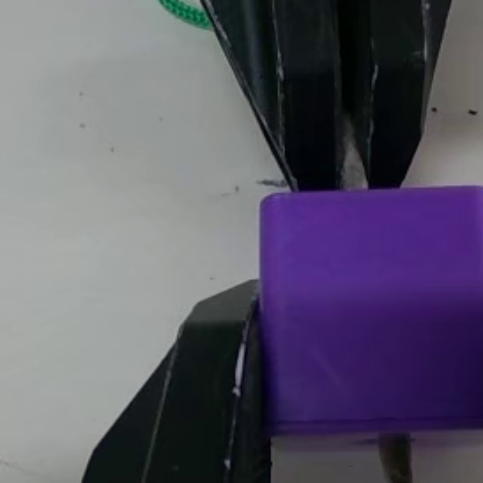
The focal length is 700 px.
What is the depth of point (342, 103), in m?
0.094
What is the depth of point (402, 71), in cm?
8.6
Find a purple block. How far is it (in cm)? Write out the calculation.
Position in the image: (381, 329)
Edge pixels: (379, 191), (391, 433)
Size in pixels = √((391 - 379)² + (433 - 191)²) = 242 px
Physical size ≈ 2.9 cm
Depth = focal length × physical size / size in pixels = 700 × 2.9 / 242 = 8.4 cm
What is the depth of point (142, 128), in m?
0.113
